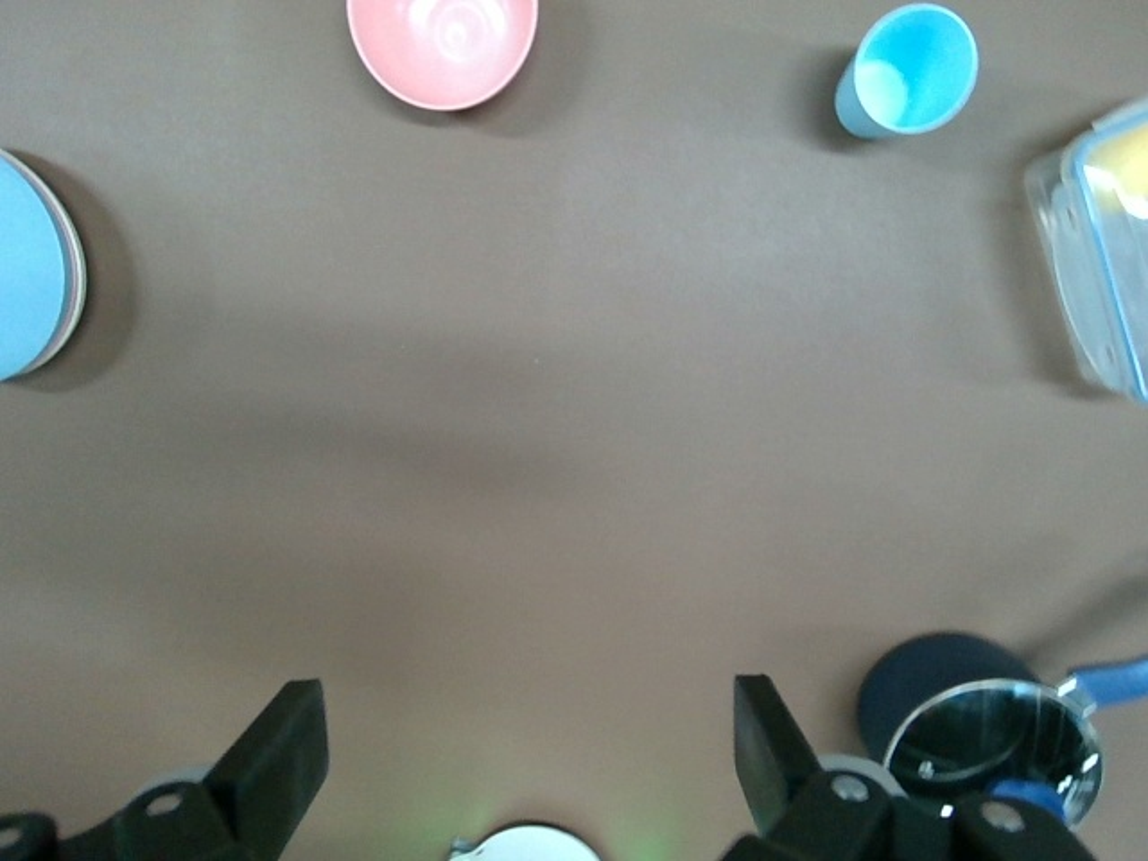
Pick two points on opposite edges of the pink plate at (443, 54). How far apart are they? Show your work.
Actual span ≈ 12.3 cm
Edges: (359, 55), (526, 55)
Span in pixels = 526 - 359 = 167 px
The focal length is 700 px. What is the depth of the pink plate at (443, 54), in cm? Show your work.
Distance = focal length · actual span / span in pixels = 700 · 12.3 / 167 = 51.6 cm
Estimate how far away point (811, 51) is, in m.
0.521
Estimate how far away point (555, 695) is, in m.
0.662
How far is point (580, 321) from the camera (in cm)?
57.8
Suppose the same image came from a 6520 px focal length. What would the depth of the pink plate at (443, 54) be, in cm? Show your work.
Distance = focal length · actual span / span in pixels = 6520 · 12.3 / 167 = 480.2 cm
